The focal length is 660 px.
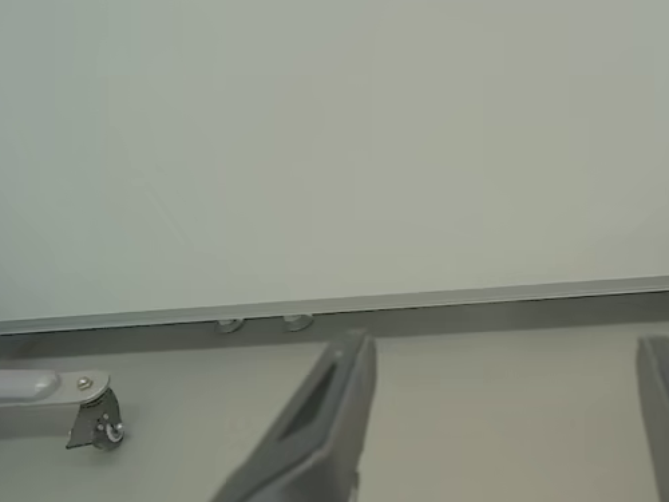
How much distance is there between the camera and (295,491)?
8.1 cm

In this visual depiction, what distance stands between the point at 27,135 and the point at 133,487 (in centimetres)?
38.6

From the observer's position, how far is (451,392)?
0.732m

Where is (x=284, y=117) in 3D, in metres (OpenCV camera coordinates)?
(-0.044, -0.129, 0.695)

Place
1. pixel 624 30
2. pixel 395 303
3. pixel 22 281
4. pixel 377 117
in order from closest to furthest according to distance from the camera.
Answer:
pixel 624 30 → pixel 377 117 → pixel 395 303 → pixel 22 281

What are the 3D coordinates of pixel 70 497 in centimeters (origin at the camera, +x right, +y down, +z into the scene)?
(-28.8, 27.2, 77.0)

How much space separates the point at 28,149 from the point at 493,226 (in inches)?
19.57

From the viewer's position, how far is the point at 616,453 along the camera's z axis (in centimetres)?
59.3

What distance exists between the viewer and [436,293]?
0.764 meters

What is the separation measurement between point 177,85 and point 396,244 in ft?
0.857

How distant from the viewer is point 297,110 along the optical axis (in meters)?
0.688

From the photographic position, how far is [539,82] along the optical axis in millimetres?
606

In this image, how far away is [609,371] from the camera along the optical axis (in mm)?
687

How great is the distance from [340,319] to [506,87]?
0.403 meters

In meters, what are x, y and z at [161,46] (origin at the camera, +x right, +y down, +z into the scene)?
(-0.153, -0.187, 0.691)

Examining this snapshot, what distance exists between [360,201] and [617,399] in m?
0.347

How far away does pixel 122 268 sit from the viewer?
858 millimetres

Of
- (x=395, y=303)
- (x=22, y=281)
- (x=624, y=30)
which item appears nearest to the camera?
(x=624, y=30)

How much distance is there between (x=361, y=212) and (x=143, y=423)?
1.238 feet

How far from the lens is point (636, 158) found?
61.5cm

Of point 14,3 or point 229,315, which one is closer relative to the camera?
point 14,3

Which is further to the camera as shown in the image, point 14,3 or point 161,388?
point 161,388

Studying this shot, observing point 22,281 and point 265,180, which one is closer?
point 265,180
